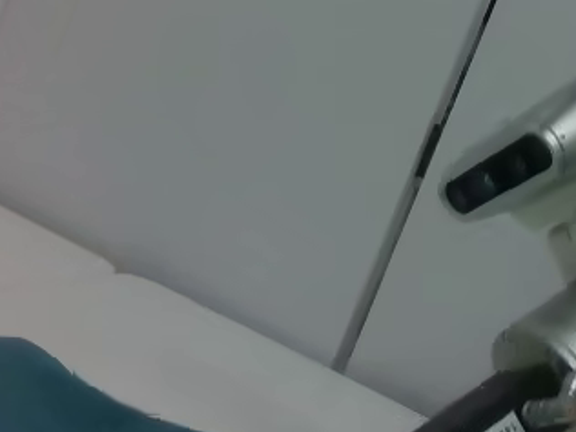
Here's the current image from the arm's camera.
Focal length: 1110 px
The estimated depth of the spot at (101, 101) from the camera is 0.91 meters.
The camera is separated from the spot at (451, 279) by 0.81 meters.
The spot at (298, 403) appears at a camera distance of 0.74 meters.
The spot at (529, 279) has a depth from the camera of 0.79 meters.
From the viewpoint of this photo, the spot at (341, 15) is 0.83 meters away.
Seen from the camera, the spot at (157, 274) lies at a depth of 0.90 meters.
